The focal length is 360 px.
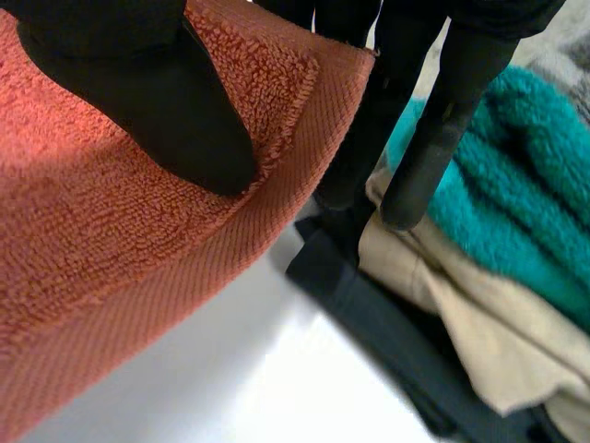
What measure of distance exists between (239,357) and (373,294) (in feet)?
0.25

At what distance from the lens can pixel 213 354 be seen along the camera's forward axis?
0.467ft

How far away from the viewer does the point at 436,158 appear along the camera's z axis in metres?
0.12

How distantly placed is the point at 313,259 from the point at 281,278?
19mm

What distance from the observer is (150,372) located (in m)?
0.12

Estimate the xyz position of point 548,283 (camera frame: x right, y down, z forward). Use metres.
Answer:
(0.111, 0.028, 0.156)

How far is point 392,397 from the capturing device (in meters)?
0.18

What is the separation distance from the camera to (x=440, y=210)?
6.31 inches

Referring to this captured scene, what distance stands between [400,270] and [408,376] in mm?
54

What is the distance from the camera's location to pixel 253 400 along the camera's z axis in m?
0.14

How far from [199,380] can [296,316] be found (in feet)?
0.20

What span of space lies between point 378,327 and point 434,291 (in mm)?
33

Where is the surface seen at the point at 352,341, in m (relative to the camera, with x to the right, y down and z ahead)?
(0.032, 0.065, 0.190)

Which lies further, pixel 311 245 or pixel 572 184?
pixel 311 245

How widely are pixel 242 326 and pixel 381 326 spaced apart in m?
0.07

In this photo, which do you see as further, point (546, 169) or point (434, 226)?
point (434, 226)

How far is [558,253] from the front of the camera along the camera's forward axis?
14.8 centimetres

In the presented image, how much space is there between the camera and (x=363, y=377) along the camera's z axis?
0.18 m

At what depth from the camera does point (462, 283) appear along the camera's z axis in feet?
0.55

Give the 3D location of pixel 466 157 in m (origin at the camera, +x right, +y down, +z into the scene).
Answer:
(0.074, -0.026, 0.153)
